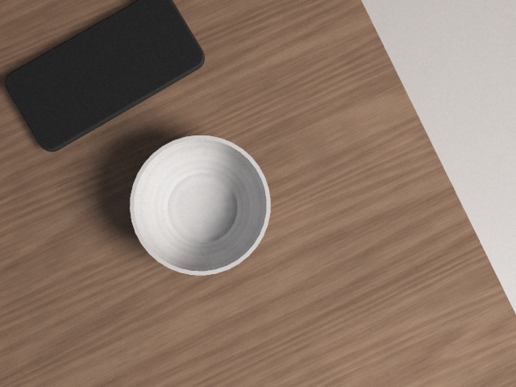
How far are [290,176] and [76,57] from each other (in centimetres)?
19.4

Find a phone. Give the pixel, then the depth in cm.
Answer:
(104, 72), 60.7 cm

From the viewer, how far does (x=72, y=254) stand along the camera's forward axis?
1.975ft

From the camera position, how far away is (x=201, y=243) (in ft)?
1.971

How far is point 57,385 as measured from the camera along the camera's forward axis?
59.3 centimetres

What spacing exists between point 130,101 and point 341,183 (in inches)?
7.07

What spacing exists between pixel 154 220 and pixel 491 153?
1142 millimetres

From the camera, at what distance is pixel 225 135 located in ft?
2.014

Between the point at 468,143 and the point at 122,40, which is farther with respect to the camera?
the point at 468,143

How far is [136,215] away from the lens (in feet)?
1.869

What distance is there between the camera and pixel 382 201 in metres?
0.613

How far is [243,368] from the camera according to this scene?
0.599 m

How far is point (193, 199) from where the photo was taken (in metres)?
0.605

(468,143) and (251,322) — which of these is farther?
(468,143)

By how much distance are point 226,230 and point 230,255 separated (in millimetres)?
28

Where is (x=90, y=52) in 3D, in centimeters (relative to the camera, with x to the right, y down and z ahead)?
(-13.2, -11.1, 60.8)

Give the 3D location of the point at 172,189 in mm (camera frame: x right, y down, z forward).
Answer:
(-68, -3, 604)
